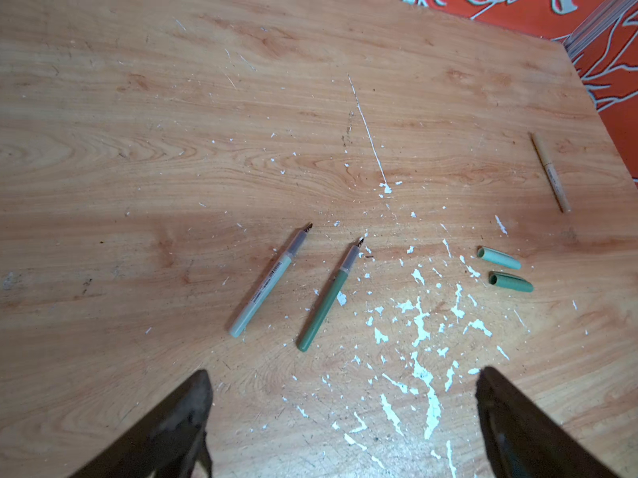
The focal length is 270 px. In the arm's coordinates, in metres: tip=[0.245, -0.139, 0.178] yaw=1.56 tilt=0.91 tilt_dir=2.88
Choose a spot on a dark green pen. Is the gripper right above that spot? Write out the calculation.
Dark green pen: at (331, 295)
Spot straight below the gripper: (283, 366)
Gap right in the image ≈ 0.041 m
Gap up in the image ≈ 0.057 m
Image right, in the arm's axes = (cos(yaw), sin(yaw)) = (cos(1.56), sin(1.56)) = (0.011, 1.000)
Image up, in the arm's axes = (-sin(yaw), cos(yaw)) = (-1.000, 0.011)
Move = gap right × image right + gap up × image up = 0.041 × (0.011, 1.000) + 0.057 × (-1.000, 0.011) = (-0.057, 0.042) m
Goal = tip + move = (0.245, -0.139) + (-0.057, 0.042) = (0.188, -0.097) m
Length of the move = √((-0.057)² + 0.042²) = 0.071 m
Lined up (within 0.02 m)? 0.071 ≥ 0.02, so no
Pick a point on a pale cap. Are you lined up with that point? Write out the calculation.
Pale cap: at (498, 257)
Spot straight below the gripper: (283, 366)
Gap right in the image ≈ 0.258 m
Gap up in the image ≈ 0.111 m
Image right, in the arm's axes = (cos(yaw), sin(yaw)) = (cos(1.56), sin(1.56)) = (0.011, 1.000)
Image up, in the arm's axes = (-sin(yaw), cos(yaw)) = (-1.000, 0.011)
Move = gap right × image right + gap up × image up = 0.258 × (0.011, 1.000) + 0.111 × (-1.000, 0.011) = (-0.108, 0.259) m
Goal = tip + move = (0.245, -0.139) + (-0.108, 0.259) = (0.137, 0.120) m
Length of the move = √((-0.108)² + 0.259²) = 0.281 m
Lined up (within 0.02 m)? 0.281 ≥ 0.02, so no
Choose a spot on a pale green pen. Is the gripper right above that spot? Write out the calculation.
Pale green pen: at (271, 281)
Spot straight below the gripper: (283, 366)
Gap right in the image ≈ -0.018 m
Gap up in the image ≈ 0.067 m
Image right, in the arm's axes = (cos(yaw), sin(yaw)) = (cos(1.56), sin(1.56)) = (0.011, 1.000)
Image up, in the arm's axes = (-sin(yaw), cos(yaw)) = (-1.000, 0.011)
Move = gap right × image right + gap up × image up = -0.018 × (0.011, 1.000) + 0.067 × (-1.000, 0.011) = (-0.067, -0.017) m
Goal = tip + move = (0.245, -0.139) + (-0.067, -0.017) = (0.178, -0.156) m
Length of the move = √((-0.067)² + (-0.017)²) = 0.069 m
Lined up (within 0.02 m)? 0.069 ≥ 0.02, so no
